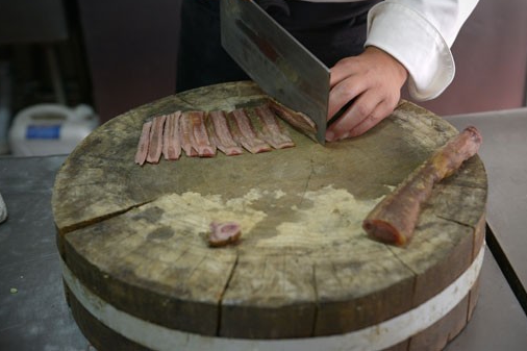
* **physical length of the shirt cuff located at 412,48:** 0.126 m.
